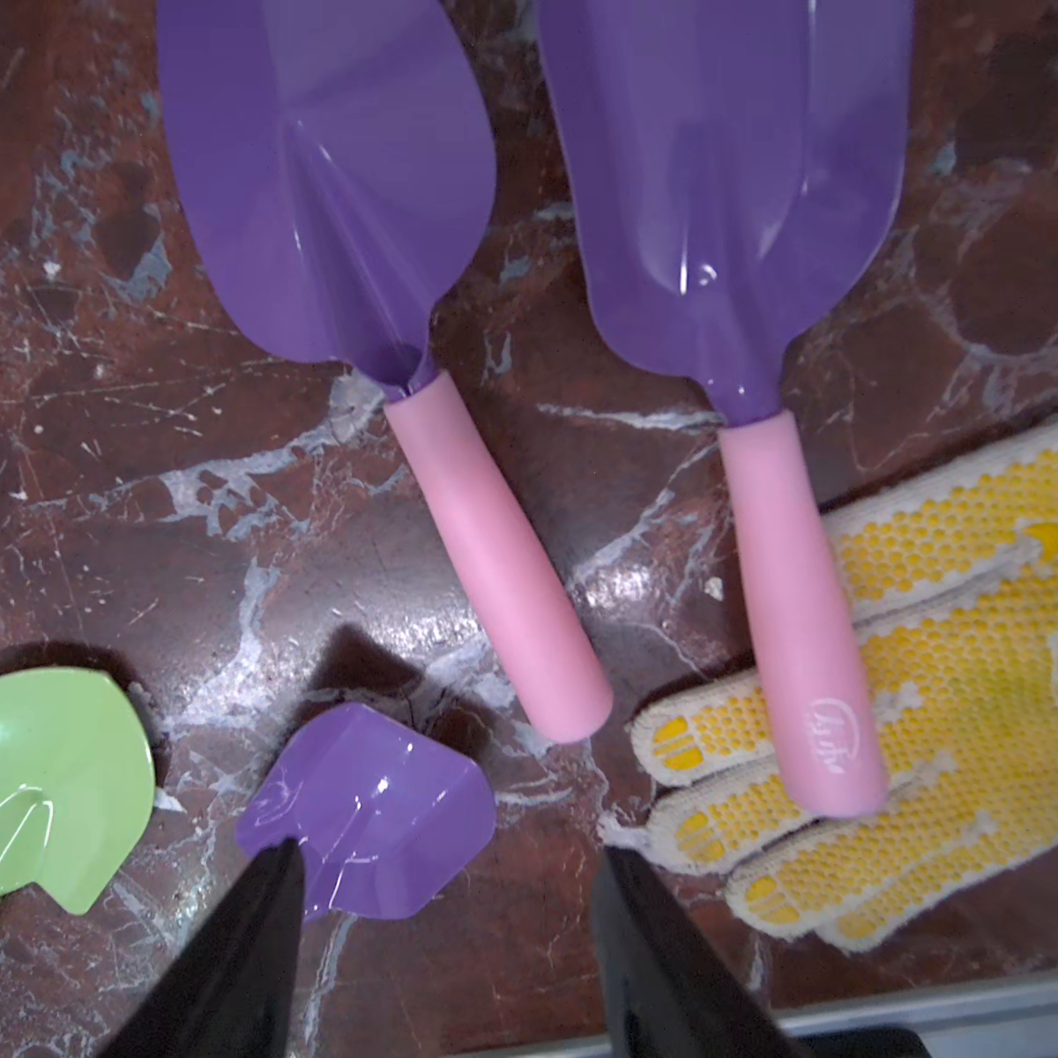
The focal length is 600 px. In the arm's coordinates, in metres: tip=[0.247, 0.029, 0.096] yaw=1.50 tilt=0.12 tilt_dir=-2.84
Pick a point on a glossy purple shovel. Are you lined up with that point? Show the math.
Glossy purple shovel: at (731, 112)
Where the gripper would land: (462, 599)
Offset right in the picture ≈ 0.055 m
Offset up in the picture ≈ 0.115 m
Picture right, in the arm's axes = (cos(yaw), sin(yaw)) = (cos(1.50), sin(1.50)) = (0.071, 0.997)
Picture up, in the arm's axes = (-sin(yaw), cos(yaw)) = (-0.997, 0.071)
Move = offset right × picture right + offset up × picture up = 0.055 × (0.071, 0.997) + 0.115 × (-0.997, 0.071) = (-0.111, 0.063) m
Goal = tip + move = (0.247, 0.029) + (-0.111, 0.063) = (0.136, 0.092) m
Length of the move = √((-0.111)² + 0.063²) = 0.128 m
Lined up (within 0.02 m)? 0.128 ≥ 0.02, so no
